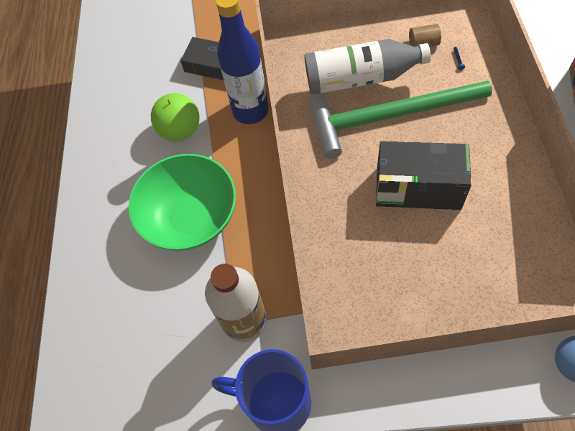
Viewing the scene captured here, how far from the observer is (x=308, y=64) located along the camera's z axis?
0.893 metres

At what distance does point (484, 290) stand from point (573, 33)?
19.58 inches

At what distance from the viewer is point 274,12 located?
39.84 inches

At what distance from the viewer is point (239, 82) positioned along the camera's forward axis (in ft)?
2.838

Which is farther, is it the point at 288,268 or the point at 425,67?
the point at 425,67

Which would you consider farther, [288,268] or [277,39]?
[277,39]

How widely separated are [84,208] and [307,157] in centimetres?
35.0

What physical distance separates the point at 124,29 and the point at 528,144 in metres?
0.717

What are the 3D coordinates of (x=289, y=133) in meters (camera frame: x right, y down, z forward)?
(0.003, -0.128, 0.939)

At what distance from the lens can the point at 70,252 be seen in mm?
879

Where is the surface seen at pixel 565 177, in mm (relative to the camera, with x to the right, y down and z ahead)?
(392, -53, 842)

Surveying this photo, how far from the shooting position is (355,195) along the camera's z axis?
2.891ft

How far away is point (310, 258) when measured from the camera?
0.841 meters

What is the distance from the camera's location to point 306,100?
96.7 cm

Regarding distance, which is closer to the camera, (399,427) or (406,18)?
(399,427)

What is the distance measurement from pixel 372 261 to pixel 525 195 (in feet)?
0.803

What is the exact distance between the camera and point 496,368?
760 millimetres

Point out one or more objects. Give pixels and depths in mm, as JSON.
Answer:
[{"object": "bowl", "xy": [182, 202], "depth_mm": 896}, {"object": "bottle", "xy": [241, 65], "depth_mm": 834}, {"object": "mug", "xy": [270, 391], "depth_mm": 763}]
